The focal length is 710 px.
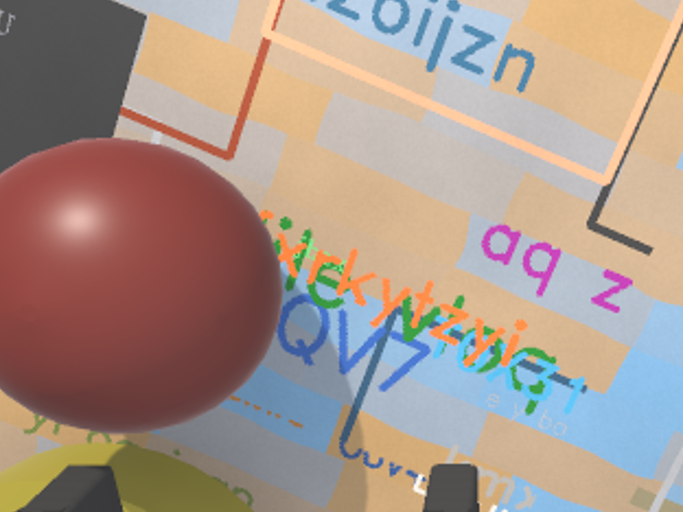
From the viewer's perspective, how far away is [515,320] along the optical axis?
15.9cm

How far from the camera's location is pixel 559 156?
6.04 inches

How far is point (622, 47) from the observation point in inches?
5.82

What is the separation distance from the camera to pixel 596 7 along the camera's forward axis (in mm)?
149

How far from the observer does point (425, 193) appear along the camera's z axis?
16.3 cm

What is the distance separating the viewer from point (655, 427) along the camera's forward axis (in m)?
0.152

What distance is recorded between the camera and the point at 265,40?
0.170 m
